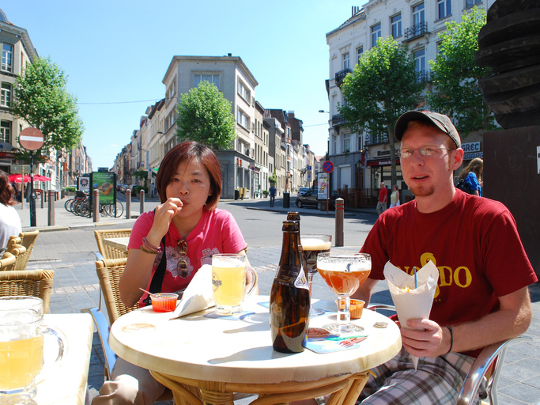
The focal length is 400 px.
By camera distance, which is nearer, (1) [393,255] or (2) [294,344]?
(2) [294,344]

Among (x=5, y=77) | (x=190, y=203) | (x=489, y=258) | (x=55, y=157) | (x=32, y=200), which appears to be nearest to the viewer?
(x=489, y=258)

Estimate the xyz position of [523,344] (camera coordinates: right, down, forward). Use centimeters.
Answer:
(209, 117, 333)

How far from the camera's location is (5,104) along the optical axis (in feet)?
107

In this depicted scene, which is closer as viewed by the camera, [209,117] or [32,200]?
[32,200]

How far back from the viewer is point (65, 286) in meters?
5.17

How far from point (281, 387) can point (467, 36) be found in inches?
940

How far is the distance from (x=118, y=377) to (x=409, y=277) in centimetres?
110

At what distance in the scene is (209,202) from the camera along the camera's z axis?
2.51 m

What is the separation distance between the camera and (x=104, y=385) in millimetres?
1400

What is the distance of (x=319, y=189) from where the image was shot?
23921mm

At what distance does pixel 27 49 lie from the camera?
1434 inches

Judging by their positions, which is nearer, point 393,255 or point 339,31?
point 393,255

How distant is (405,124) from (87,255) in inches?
297

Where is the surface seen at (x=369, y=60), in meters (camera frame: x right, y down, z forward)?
(6.36, -9.07, 25.64)

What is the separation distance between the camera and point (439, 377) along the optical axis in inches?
62.6

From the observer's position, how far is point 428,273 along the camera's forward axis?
1273 millimetres

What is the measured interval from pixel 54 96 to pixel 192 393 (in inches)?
1390

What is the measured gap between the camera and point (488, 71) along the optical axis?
19.6 meters

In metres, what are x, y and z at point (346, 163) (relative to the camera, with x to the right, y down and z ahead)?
(6.52, -3.33, 34.13)

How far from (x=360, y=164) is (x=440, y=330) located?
103 ft

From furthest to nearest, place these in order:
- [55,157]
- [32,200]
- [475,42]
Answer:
[55,157], [475,42], [32,200]

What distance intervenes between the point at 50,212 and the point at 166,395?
514 inches
